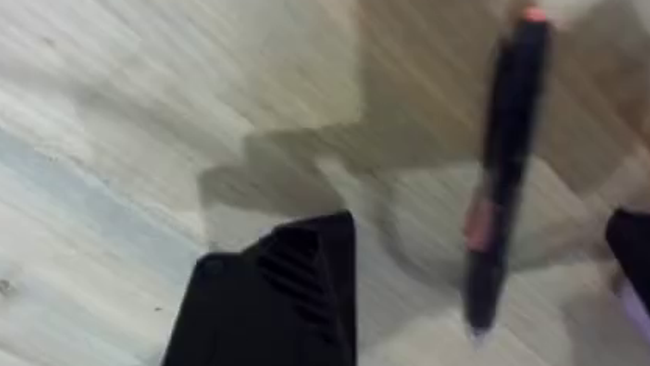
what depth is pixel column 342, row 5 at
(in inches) It's about 6.7 in away.
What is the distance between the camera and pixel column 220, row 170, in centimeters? Depth: 19.4 cm.
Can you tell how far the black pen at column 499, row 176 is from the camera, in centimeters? About 20.1 cm from the camera.
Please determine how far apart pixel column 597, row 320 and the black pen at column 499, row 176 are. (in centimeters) Around 9.9 cm, point to point.
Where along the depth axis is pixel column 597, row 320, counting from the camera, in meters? Somewhere near 0.248 m.
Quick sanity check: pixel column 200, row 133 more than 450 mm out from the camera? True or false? false
